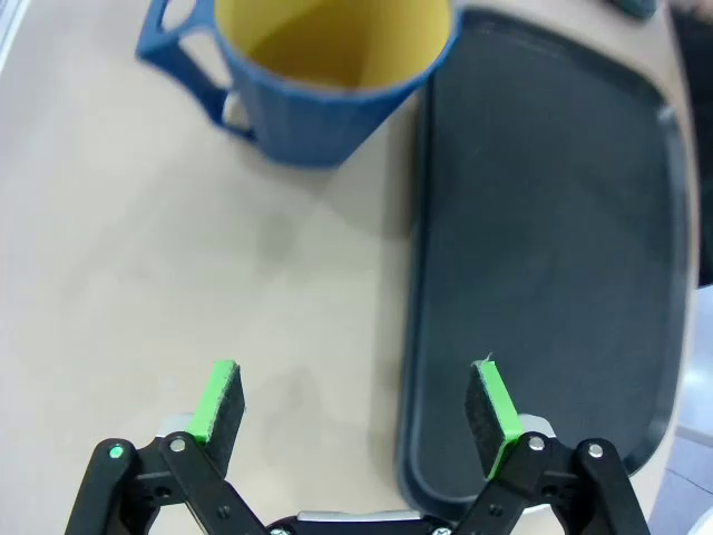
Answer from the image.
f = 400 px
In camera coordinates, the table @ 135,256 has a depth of 20.0 cm.
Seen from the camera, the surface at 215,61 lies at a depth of 20.5 cm.
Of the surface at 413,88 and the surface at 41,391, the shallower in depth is the surface at 413,88.
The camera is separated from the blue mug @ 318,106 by 10.6 cm.
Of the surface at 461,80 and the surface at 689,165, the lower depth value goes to the surface at 461,80.
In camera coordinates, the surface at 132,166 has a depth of 19.8 cm.
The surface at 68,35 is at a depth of 18.5 cm.
